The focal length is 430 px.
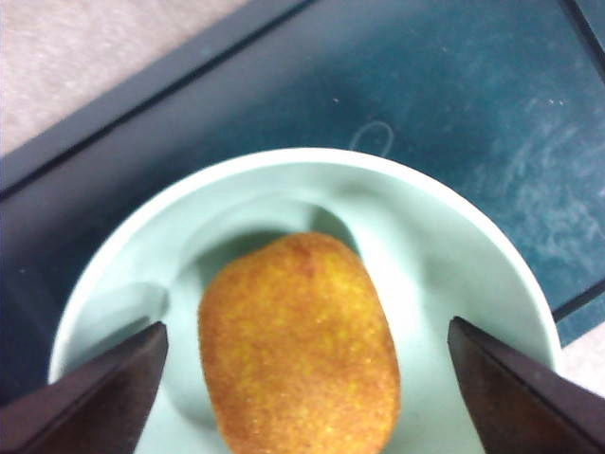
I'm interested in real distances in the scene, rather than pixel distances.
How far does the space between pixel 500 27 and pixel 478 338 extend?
121mm

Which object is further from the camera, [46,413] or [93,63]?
[93,63]

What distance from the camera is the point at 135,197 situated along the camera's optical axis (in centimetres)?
16.2

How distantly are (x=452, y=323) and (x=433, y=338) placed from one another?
29mm

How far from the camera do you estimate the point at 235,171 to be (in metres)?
0.10

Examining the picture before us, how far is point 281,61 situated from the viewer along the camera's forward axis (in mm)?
161

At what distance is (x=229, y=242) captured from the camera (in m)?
0.14

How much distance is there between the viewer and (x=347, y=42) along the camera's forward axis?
161 mm

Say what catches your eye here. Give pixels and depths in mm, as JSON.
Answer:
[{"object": "orange-brown fruit", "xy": [298, 352], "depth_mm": 109}, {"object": "teal-green bowl", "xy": [454, 257], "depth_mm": 123}]

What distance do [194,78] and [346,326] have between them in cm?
10.7

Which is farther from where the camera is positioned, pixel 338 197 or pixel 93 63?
pixel 93 63

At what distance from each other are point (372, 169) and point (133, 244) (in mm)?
62

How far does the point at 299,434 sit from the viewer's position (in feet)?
0.35

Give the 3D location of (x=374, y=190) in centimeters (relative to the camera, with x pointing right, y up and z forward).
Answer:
(2.0, 1.0, 12.1)

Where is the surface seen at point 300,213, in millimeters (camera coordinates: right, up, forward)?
(-1, 4, 140)

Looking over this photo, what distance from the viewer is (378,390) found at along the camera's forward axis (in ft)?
0.38

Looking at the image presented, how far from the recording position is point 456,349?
11.5 centimetres

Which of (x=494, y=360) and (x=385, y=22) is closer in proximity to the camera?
(x=494, y=360)
